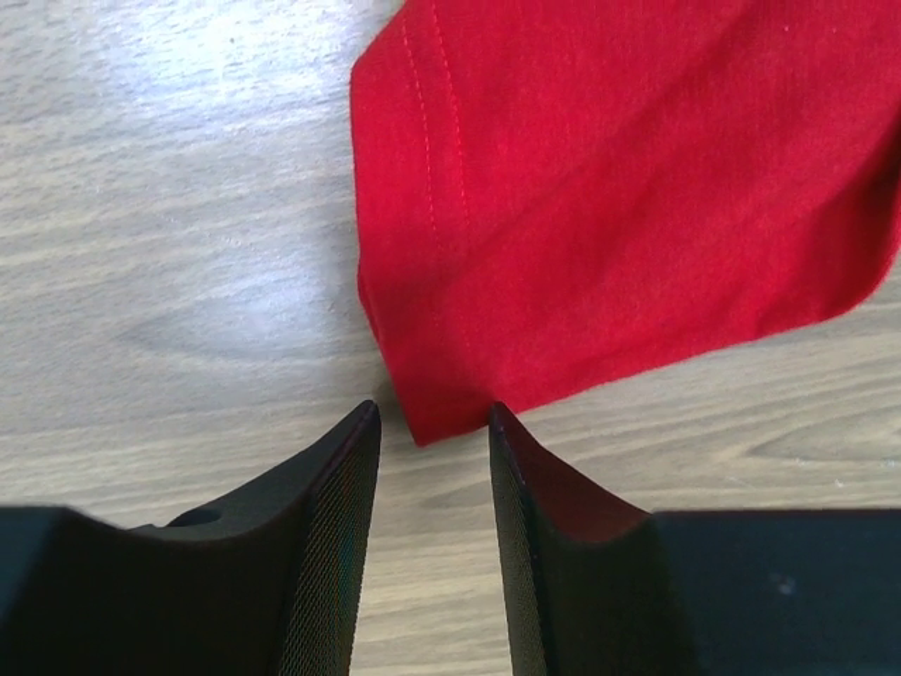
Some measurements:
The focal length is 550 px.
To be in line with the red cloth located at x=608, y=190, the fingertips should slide 4.1 cm to the right.
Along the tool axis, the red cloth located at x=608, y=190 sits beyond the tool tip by 2.5 cm.
